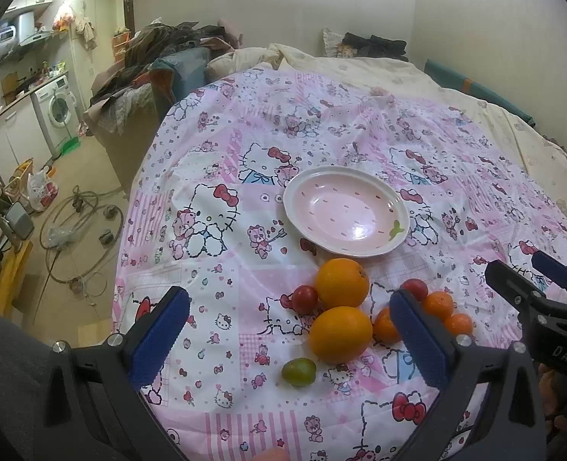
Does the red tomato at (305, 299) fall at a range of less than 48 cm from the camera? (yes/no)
Yes.
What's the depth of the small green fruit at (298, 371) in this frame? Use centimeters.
Approximately 18.7 cm.
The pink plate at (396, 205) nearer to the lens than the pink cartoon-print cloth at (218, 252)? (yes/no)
No.
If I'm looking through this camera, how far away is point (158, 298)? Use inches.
Approximately 9.4 in.
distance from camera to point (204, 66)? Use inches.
Approximately 25.0 in.
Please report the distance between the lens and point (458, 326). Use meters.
Approximately 0.198 m.
